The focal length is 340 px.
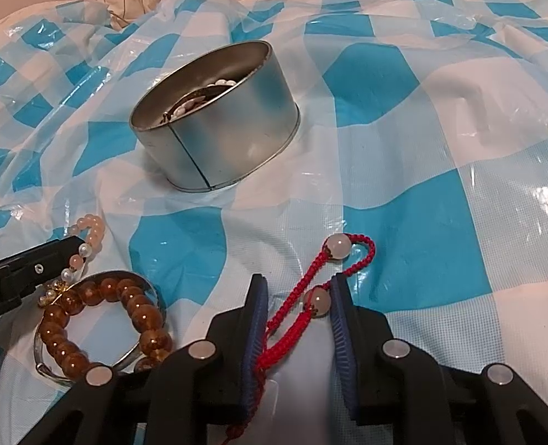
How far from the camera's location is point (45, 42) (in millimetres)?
370

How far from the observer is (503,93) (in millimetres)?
119

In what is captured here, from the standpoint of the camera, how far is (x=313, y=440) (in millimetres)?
80

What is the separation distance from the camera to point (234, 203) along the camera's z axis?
0.160 m

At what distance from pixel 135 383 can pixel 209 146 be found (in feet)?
0.417

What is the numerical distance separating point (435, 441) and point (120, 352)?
11.4cm

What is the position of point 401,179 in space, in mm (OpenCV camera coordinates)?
(56, -19, 143)

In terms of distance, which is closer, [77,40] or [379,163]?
[379,163]

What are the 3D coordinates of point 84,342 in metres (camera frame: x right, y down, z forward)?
(-0.082, 0.052, 0.125)

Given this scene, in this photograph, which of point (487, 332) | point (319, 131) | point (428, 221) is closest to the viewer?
point (487, 332)

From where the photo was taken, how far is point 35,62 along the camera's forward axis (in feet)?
1.163

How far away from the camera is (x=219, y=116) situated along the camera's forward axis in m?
0.164

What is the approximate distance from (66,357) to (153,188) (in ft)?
0.404

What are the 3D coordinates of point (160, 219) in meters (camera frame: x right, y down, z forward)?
(-0.060, -0.001, 0.173)

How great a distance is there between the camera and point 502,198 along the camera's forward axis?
0.110m

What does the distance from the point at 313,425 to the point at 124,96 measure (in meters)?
0.278

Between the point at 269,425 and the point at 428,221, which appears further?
the point at 428,221

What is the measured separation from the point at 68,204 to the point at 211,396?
0.662 ft

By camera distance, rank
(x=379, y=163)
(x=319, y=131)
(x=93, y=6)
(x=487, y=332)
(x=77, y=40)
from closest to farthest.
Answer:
1. (x=487, y=332)
2. (x=379, y=163)
3. (x=319, y=131)
4. (x=77, y=40)
5. (x=93, y=6)

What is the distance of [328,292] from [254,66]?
0.165 metres

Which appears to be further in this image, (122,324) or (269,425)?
(122,324)

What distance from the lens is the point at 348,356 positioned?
79mm

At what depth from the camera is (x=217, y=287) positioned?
0.425 ft
